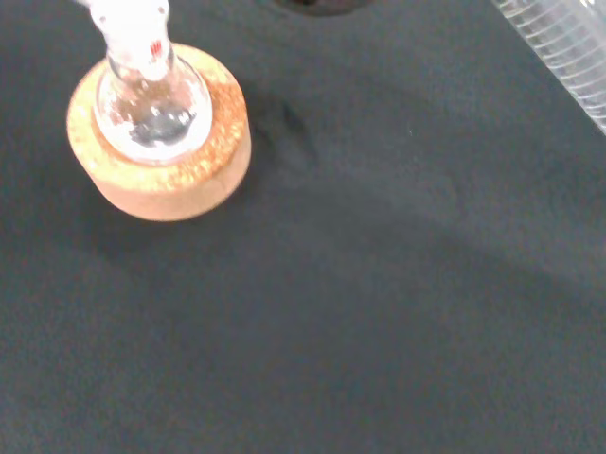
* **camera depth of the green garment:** Green garment not found.
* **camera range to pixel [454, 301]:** 0.271 m.
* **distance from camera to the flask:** 0.249 m.
